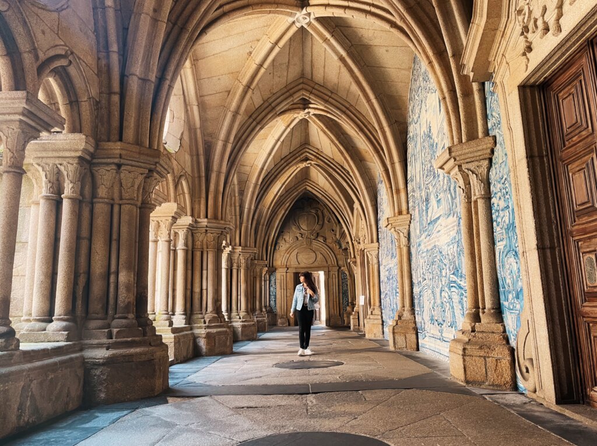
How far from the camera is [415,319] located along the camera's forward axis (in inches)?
331

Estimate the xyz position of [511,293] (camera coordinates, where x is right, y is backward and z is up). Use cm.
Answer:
(200, -431, -66)

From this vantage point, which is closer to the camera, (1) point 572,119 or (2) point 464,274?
(1) point 572,119

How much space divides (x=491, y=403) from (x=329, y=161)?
38.0ft

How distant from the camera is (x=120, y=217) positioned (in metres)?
4.67

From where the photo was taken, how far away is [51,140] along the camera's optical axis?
4.33m

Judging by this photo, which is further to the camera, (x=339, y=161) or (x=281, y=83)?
(x=339, y=161)

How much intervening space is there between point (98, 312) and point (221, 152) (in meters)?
4.95

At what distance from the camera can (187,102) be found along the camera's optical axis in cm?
819

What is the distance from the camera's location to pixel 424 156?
24.6 feet

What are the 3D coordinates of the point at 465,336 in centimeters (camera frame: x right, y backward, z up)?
(171, -470, -116)

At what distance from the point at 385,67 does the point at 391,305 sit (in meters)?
5.28

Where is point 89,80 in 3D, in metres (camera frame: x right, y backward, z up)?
(-2.06, -4.54, 1.40)

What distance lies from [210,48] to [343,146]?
531 centimetres

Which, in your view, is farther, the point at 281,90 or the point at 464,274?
the point at 281,90

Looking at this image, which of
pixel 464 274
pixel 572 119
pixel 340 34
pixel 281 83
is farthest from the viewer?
pixel 281 83

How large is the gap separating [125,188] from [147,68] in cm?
134

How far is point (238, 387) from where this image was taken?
177 inches

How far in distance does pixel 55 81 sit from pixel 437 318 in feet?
18.9

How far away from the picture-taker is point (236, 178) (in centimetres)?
1345

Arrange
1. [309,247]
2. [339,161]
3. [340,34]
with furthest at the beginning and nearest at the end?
[309,247] → [339,161] → [340,34]

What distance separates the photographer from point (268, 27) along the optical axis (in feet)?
25.7

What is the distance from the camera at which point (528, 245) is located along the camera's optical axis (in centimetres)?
363
